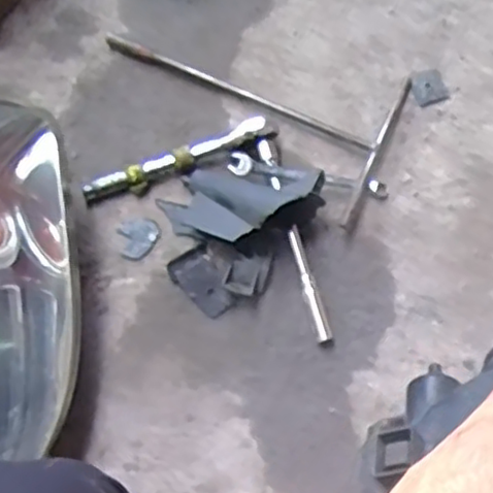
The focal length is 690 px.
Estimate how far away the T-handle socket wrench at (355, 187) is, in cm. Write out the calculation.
Opposite edges: (105, 41), (412, 85)
Physical span parallel to the image plane ≈ 31.0 cm
Apparent span = √((412 − 105)² + (85 − 41)²) = 310 px
Distance from the camera = focal length × physical span / apparent span = 690 × 31.0 / 310 = 69.0 cm
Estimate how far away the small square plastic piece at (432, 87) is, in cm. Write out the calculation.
Opposite edges: (411, 92), (443, 82)
Physical span parallel to the image plane ≈ 3.5 cm
Apparent span = √((443 − 411)² + (92 − 82)²) = 34 px
Distance from the camera = focal length × physical span / apparent span = 690 × 3.5 / 34 = 71.0 cm
